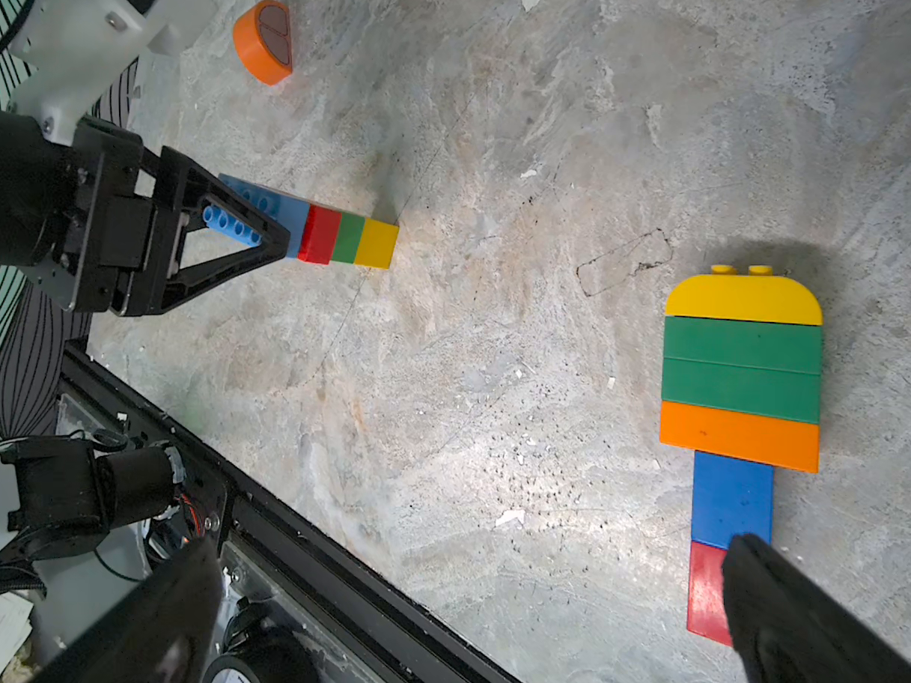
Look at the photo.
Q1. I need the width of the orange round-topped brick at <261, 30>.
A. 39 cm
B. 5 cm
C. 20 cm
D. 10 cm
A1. B

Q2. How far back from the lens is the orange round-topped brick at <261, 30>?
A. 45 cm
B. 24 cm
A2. A

